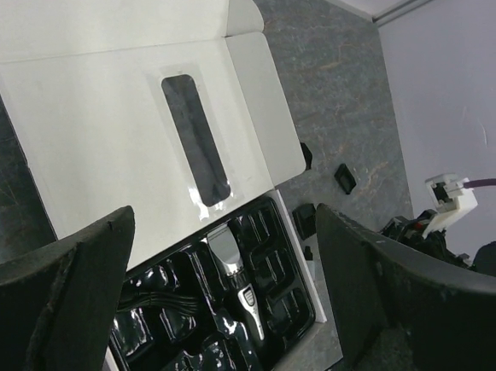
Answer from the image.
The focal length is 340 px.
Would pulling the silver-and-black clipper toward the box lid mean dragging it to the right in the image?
no

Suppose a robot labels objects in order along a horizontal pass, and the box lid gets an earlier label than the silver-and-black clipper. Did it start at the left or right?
left

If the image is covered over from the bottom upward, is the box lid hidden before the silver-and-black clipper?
no

